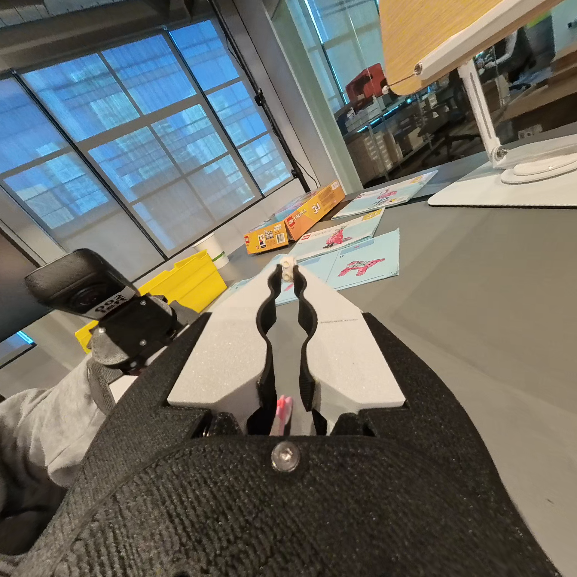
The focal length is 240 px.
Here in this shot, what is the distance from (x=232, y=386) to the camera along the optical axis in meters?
0.068

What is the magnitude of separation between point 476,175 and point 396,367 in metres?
0.427

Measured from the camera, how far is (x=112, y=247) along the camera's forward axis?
8.658 feet

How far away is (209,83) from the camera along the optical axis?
2969 mm

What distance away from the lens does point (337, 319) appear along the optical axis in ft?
0.303

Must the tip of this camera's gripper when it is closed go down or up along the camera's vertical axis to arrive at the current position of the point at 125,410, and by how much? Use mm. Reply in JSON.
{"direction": "down", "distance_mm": 45}

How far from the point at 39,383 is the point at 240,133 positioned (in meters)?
3.580

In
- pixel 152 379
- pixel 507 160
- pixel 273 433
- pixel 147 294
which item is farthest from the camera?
pixel 507 160

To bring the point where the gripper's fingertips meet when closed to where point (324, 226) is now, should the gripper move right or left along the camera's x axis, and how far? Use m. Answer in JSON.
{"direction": "right", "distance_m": 0.087}

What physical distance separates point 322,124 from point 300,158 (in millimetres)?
501

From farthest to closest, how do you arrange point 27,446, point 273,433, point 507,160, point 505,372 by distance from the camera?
1. point 507,160
2. point 27,446
3. point 273,433
4. point 505,372

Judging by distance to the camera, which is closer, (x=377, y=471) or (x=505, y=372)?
(x=377, y=471)

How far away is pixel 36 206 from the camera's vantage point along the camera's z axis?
2.330m

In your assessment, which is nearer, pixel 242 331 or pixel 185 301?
pixel 242 331

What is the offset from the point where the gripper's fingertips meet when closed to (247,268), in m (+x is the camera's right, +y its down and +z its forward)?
(-0.107, -0.038, 0.482)

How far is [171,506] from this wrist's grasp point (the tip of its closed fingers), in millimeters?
123

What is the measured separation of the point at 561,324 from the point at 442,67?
1.029 ft

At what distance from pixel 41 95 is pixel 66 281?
354.6 centimetres

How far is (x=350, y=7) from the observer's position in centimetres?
378.6

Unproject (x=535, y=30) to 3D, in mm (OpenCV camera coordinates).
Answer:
(4142, -4313, 4052)

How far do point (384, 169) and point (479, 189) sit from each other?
3.732m

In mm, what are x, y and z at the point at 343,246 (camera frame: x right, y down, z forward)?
(94, -71, 411)

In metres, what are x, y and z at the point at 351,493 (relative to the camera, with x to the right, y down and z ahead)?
(0.012, 0.038, 0.045)

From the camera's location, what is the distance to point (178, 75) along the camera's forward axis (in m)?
2.809

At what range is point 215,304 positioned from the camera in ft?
1.713

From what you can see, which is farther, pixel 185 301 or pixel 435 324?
pixel 185 301

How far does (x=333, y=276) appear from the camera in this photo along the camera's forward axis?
34.1 cm
